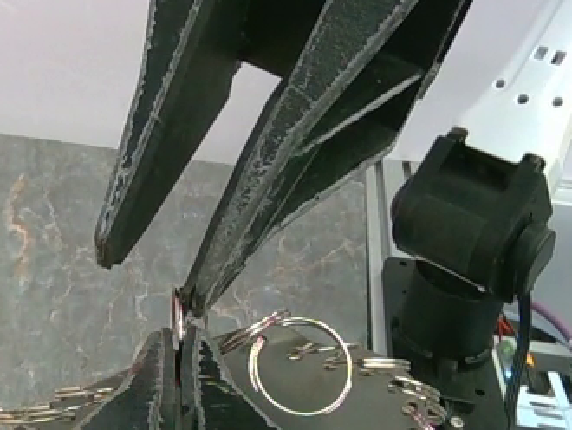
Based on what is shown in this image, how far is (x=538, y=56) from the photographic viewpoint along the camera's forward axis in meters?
0.422

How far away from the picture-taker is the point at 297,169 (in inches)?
5.82

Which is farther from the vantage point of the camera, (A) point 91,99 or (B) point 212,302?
(A) point 91,99

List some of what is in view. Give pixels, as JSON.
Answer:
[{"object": "big ring", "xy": [302, 364]}]

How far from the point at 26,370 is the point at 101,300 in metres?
0.087

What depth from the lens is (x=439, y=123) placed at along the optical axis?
30.00 inches

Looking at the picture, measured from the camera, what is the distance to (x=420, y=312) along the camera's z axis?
461 millimetres

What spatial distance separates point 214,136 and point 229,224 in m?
0.607

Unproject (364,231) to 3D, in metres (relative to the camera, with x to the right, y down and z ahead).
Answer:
(0.069, 0.016, 0.628)

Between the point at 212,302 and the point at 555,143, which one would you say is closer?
the point at 212,302

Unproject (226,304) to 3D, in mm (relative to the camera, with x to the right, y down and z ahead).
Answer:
(-46, 67, 510)

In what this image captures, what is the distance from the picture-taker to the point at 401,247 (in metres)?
0.437

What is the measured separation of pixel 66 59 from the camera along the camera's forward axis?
0.716 meters

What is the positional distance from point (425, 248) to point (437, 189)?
1.41 inches

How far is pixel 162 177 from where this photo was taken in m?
0.158

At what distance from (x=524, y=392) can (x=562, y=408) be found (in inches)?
0.95

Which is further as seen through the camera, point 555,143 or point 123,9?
point 123,9

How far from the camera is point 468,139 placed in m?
0.420
